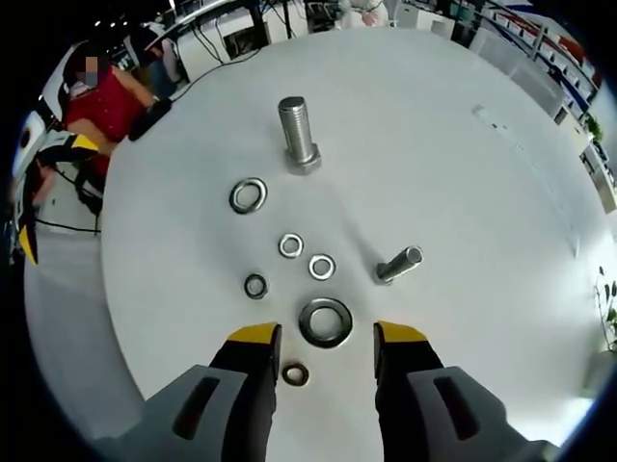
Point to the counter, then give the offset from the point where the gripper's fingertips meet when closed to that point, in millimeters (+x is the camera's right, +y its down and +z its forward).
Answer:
(434, 145), offset (122, -157, 51)

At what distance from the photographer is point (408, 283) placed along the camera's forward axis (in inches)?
5.37

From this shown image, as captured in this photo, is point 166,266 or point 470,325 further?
point 166,266

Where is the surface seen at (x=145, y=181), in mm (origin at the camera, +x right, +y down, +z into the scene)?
(-233, -74, 200)

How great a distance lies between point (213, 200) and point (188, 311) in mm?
104

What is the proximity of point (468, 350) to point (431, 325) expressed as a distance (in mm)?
48

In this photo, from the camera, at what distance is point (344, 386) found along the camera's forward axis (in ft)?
0.379

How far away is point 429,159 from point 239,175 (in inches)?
7.34

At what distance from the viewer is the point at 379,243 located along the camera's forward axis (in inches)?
5.83

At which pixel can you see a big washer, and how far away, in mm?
(326, 323), 132 mm

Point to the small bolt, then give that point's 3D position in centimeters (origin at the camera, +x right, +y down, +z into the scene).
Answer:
[399,263], at (4.2, 1.4, 9.5)

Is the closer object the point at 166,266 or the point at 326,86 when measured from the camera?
the point at 166,266

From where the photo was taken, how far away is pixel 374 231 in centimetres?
15.1

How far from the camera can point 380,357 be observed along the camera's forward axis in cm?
7.8

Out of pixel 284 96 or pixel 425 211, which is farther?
pixel 284 96

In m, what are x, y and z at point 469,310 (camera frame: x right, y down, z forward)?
(0.124, 0.061, 0.123)

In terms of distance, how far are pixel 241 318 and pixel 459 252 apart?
0.181 meters

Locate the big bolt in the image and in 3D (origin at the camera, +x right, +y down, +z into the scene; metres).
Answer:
[300, 134], at (-0.011, -0.073, 0.134)

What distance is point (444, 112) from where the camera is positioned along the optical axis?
196mm

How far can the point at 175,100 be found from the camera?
27.5cm

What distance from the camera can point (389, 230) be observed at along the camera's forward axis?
0.494 feet
